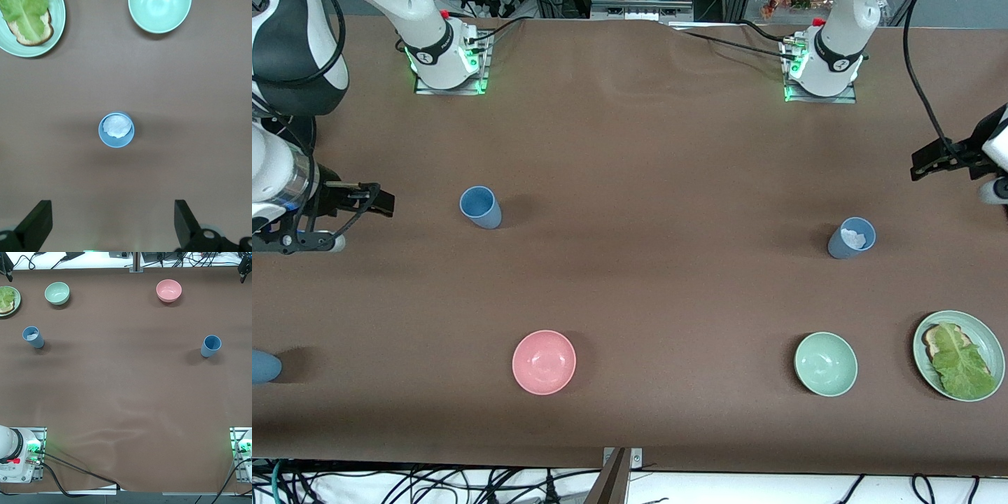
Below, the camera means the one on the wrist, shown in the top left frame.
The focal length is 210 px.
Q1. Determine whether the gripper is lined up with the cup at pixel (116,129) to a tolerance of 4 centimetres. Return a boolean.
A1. True

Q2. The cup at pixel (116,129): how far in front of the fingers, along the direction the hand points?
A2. 37.8 centimetres forward.

